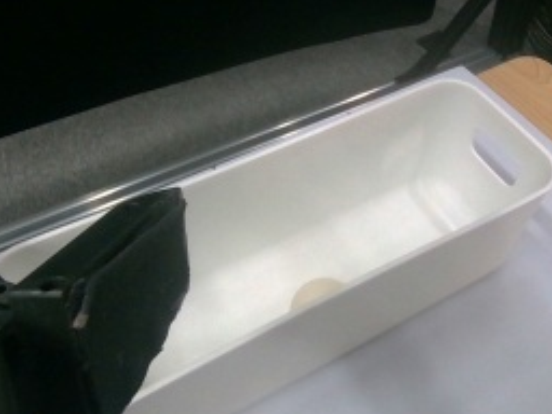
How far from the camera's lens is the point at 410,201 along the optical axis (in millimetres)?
336

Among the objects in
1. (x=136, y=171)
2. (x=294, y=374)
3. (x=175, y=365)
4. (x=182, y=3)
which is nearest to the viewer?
(x=294, y=374)

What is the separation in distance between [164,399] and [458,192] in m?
0.22

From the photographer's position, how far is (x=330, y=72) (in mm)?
1445

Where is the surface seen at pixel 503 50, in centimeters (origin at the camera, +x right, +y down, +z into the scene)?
(70.6, -48.7, 135.7)

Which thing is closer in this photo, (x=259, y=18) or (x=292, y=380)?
(x=292, y=380)

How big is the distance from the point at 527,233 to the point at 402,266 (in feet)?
0.51

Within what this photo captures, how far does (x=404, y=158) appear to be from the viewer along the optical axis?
0.32m

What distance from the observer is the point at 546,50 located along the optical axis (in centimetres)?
128.1

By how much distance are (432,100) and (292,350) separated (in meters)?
0.17

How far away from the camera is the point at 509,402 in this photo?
251mm

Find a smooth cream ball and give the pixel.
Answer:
[322, 292]

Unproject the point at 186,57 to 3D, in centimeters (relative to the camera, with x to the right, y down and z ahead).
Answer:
(-22.2, -38.0, 120.8)

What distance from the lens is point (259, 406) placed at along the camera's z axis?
0.27 m

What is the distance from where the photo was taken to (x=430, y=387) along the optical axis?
263 millimetres

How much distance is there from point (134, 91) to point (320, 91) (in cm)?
51.9

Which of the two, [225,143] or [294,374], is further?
[225,143]

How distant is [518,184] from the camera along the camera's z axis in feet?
0.84
